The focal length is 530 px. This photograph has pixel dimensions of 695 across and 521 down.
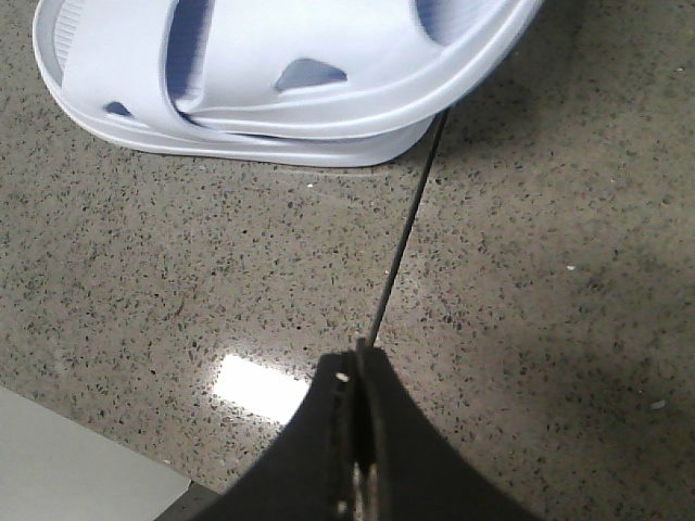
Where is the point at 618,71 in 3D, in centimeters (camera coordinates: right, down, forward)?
(12.9, -8.3, 25.3)

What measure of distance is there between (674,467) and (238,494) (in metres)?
0.208

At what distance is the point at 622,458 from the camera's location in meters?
0.214

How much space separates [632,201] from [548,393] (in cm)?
9.2

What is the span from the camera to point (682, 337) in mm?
219

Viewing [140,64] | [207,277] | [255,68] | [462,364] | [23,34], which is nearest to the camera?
[255,68]

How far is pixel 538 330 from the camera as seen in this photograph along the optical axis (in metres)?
0.234

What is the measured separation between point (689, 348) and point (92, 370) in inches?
11.15

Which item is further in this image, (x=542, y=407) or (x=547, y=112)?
(x=547, y=112)

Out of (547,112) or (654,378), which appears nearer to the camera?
(654,378)

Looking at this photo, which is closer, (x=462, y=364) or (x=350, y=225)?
(x=462, y=364)

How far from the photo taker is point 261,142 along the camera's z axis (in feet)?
0.882

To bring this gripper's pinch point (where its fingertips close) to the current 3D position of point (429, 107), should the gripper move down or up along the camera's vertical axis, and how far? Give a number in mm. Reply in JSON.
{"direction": "up", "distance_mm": 83}

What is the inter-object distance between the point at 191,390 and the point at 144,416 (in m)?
0.028

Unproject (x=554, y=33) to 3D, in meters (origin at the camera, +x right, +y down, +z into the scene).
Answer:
(0.104, -0.106, 0.266)

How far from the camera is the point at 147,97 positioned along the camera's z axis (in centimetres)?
25.9

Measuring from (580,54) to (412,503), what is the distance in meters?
0.255

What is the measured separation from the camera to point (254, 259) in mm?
280

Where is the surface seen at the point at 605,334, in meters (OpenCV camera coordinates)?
(0.110, 0.037, 0.227)

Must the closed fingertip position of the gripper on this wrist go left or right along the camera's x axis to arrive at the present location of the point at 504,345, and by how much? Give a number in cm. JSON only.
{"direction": "right", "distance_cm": 6.8}

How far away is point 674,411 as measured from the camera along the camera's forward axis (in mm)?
213

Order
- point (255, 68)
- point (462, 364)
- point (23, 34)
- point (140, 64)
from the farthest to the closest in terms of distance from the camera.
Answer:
point (23, 34)
point (140, 64)
point (462, 364)
point (255, 68)

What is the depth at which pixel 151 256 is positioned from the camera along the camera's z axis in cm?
29.7

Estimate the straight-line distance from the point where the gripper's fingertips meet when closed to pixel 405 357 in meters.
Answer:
0.134

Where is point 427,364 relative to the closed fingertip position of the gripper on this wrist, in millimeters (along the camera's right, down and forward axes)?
(35, 21, 126)

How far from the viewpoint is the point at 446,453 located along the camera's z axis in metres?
0.075

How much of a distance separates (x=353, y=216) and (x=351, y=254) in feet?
0.065
